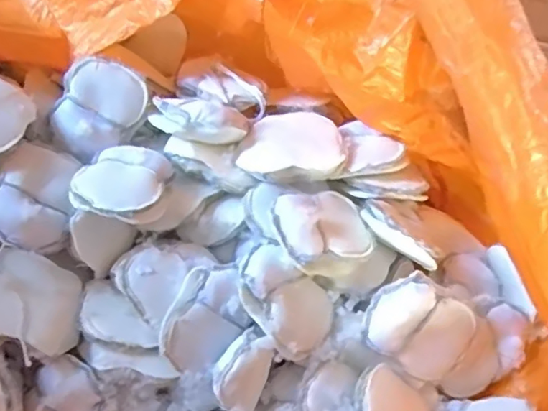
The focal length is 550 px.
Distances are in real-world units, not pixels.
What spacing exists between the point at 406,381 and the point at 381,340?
92 millimetres

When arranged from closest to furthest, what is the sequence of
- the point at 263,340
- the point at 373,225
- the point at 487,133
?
the point at 487,133 → the point at 263,340 → the point at 373,225

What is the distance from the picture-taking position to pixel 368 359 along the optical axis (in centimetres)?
85.6

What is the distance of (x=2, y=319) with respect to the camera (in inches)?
30.09

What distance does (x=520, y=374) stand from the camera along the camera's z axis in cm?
91.9

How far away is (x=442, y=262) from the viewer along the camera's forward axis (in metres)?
0.98

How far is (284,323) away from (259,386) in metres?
0.11

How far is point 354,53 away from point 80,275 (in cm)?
54.3

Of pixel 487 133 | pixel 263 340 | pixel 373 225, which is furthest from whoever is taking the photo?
pixel 373 225

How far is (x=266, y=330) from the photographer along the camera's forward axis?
0.79 meters

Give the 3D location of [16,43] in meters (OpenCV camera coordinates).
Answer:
(-0.459, -0.284, 0.970)

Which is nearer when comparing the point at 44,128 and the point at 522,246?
the point at 522,246

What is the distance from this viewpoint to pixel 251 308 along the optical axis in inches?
31.14

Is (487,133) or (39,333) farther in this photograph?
(39,333)

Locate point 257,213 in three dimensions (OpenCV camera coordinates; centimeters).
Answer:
(-3.1, 1.5, 92.1)

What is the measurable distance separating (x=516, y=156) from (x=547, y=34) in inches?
40.50

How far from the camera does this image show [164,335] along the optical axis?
2.566ft

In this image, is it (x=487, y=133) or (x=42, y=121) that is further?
(x=42, y=121)

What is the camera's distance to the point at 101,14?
38.58 inches

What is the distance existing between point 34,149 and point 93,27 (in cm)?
27.5

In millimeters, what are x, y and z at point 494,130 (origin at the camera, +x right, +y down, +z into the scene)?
(255, -84, 682)

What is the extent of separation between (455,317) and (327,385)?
0.727 feet

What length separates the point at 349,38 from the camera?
854 millimetres
